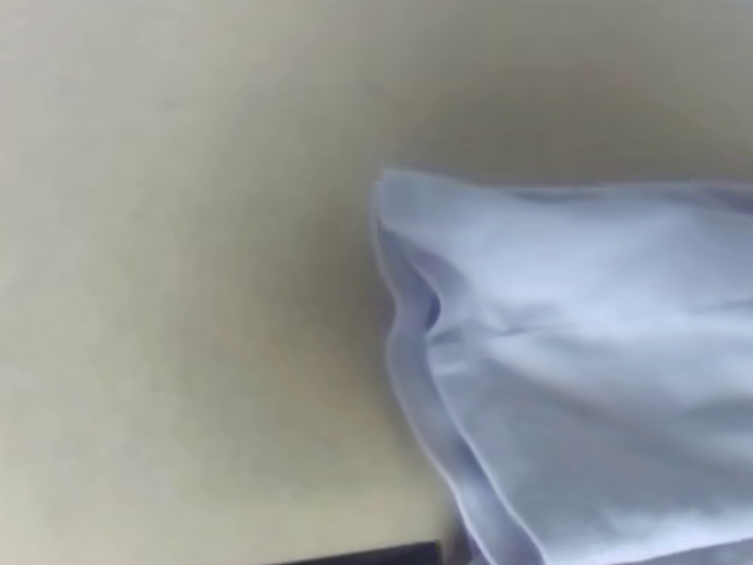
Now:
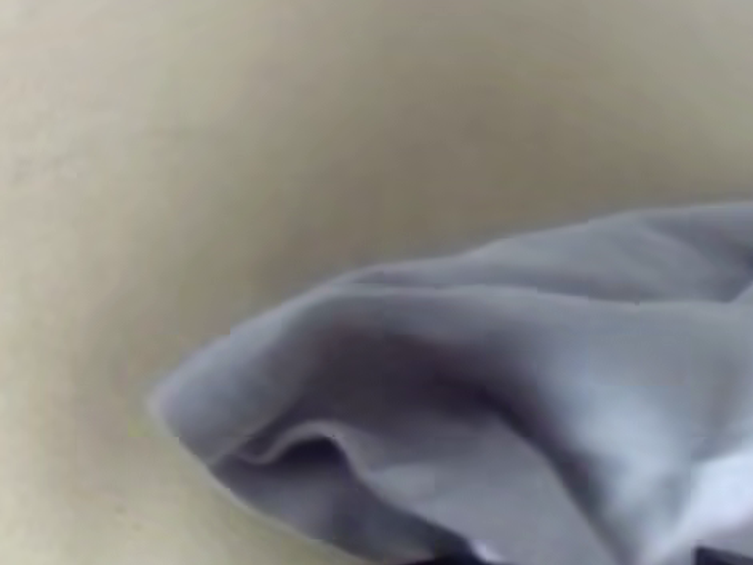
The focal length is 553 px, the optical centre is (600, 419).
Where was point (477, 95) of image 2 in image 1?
[584, 91]
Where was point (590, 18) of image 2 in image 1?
[664, 41]
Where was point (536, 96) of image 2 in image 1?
[626, 96]
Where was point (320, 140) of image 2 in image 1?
[481, 108]
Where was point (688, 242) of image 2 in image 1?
[738, 206]
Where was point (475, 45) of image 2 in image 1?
[581, 56]
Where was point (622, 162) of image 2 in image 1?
[689, 147]
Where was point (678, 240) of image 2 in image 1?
[731, 204]
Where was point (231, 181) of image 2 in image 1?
[422, 124]
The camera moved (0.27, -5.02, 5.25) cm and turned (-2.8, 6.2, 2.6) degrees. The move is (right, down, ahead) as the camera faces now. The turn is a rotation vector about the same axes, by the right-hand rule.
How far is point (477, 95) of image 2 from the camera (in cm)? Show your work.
In image 1: (584, 91)
Lens distortion: too large to triangulate
Estimated depth ≈ 14.8 cm
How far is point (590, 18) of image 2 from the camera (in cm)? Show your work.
In image 1: (664, 41)
Lens distortion: too large to triangulate
Estimated depth ≈ 19.7 cm
